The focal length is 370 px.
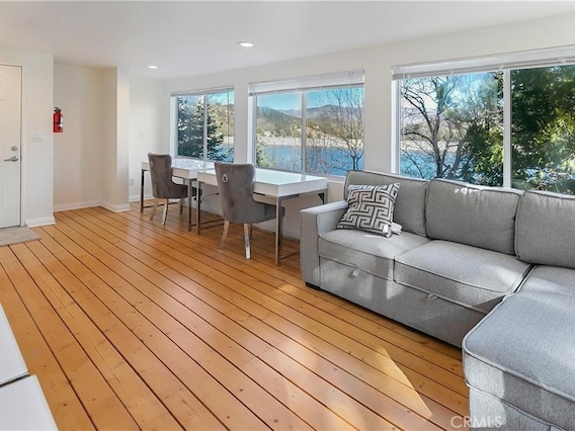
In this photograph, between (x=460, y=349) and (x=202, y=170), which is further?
(x=202, y=170)

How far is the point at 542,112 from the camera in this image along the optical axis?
292 centimetres

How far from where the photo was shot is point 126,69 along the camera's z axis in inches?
228

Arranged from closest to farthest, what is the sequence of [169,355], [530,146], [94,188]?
1. [169,355]
2. [530,146]
3. [94,188]

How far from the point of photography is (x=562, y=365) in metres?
1.36

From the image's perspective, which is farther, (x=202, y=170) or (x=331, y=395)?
(x=202, y=170)

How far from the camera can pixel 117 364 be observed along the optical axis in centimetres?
212

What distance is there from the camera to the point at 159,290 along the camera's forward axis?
311 cm

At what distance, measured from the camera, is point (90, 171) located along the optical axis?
20.5 ft

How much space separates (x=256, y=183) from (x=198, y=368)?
7.14 feet

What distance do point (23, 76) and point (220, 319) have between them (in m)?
4.36

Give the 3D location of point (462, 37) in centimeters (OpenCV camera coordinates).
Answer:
(148, -151, 316)

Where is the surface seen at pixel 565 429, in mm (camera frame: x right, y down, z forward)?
(995, 766, 1324)

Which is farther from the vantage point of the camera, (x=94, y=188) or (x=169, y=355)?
(x=94, y=188)

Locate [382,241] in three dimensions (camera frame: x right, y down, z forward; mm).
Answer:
(714, 194, 2811)

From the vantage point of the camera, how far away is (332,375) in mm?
2037

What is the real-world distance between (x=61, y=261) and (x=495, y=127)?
4254mm

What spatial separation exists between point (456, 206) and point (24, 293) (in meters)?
3.44

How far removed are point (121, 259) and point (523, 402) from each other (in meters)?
3.57

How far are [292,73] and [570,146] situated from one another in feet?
9.73

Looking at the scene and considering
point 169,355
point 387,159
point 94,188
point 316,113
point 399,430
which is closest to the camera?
point 399,430

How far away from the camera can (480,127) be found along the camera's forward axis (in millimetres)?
3263

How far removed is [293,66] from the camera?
452 centimetres
